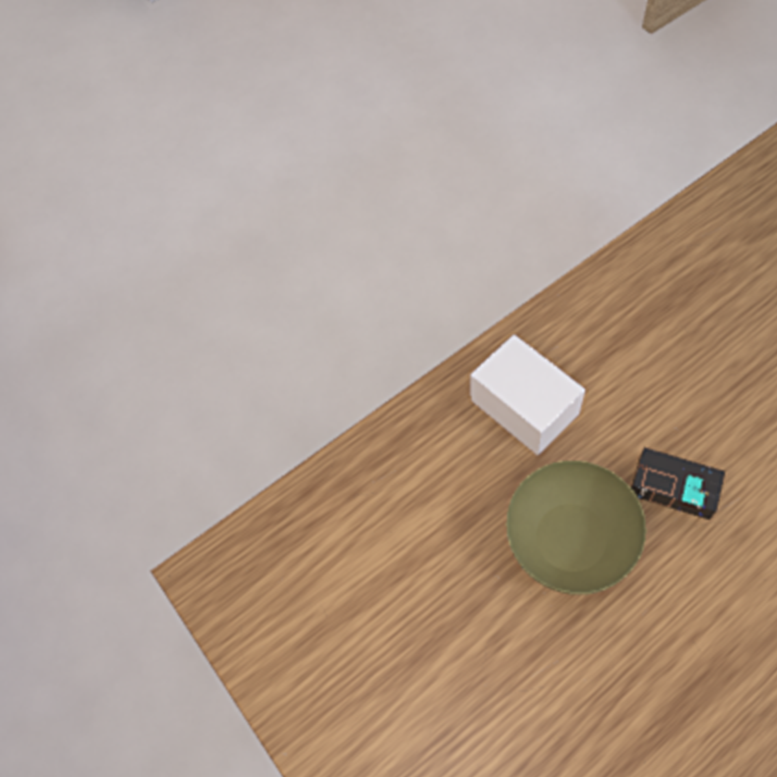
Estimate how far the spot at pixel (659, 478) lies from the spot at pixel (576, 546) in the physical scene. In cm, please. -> 11.0 centimeters
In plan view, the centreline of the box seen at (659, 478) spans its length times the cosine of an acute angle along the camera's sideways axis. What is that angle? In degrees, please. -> 22 deg
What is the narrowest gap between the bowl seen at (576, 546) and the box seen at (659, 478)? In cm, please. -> 1.2 centimeters
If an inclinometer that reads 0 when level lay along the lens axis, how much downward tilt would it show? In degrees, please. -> 60 deg
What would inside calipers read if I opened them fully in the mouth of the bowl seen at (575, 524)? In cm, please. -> 13.3 centimeters
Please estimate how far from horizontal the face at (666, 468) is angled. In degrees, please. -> 0 deg
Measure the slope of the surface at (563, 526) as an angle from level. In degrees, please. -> 0 deg
